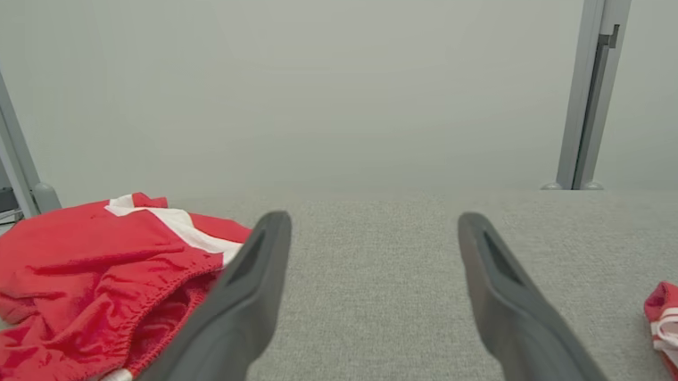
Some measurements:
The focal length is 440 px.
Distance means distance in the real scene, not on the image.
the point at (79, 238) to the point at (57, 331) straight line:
0.105 m
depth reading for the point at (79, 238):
0.354 m
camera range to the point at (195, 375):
0.067 m
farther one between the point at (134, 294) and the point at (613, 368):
The point at (134, 294)
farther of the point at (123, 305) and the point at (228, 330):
The point at (123, 305)
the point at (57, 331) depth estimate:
0.266 m
